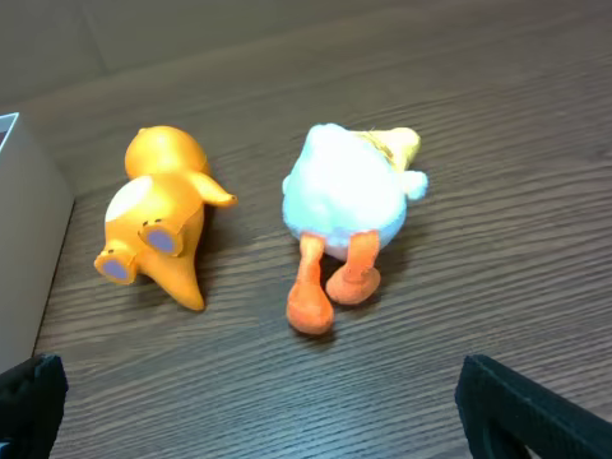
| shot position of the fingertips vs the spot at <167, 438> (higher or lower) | higher |
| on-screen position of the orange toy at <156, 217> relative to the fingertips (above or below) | above |
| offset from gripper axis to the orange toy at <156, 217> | 59 millimetres to the left, then 25 millimetres down |
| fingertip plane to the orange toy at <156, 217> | 153 millimetres |
